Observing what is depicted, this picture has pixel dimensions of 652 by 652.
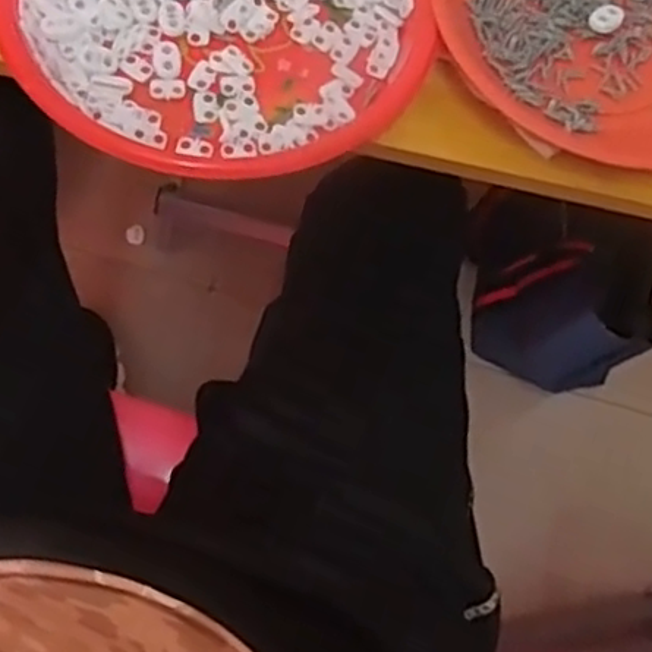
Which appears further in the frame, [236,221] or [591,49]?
[236,221]

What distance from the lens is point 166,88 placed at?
43.6 cm

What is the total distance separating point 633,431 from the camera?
0.97 meters

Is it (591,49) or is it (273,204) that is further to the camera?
(273,204)

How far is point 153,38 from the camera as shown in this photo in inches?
17.34

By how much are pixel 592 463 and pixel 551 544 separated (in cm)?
9.6

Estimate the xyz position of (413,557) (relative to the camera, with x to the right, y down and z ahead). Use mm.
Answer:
(45, 123, 500)

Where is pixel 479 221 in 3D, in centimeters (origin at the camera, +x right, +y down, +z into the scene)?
(15.9, -11.1, 92.8)

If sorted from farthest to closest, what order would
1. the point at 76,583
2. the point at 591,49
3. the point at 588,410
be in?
the point at 588,410 > the point at 591,49 > the point at 76,583

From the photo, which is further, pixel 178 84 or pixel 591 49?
pixel 591 49

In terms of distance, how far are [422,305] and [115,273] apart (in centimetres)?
49.9

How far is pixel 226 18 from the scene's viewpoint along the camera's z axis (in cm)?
45.1

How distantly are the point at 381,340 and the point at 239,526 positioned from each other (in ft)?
0.45

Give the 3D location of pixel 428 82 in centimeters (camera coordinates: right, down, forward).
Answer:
(5.5, -13.3, 46.9)

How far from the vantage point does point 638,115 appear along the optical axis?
0.48 m

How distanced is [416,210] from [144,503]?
244 millimetres

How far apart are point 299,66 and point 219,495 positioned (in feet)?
0.82

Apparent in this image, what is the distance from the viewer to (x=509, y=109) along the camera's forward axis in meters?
0.46

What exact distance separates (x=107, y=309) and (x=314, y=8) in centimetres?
54.3

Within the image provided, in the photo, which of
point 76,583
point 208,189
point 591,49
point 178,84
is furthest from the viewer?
point 208,189

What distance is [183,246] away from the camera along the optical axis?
900 mm

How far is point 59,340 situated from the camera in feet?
1.82

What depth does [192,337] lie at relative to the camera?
922mm
